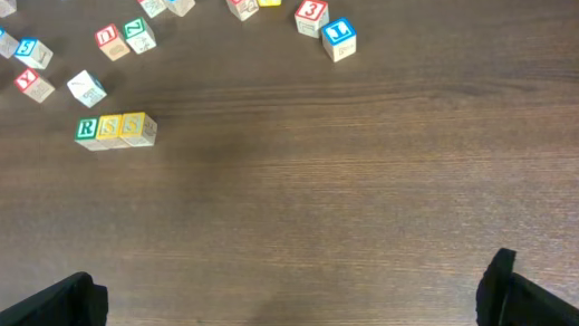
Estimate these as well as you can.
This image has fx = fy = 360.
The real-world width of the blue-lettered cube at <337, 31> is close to four centimetres.
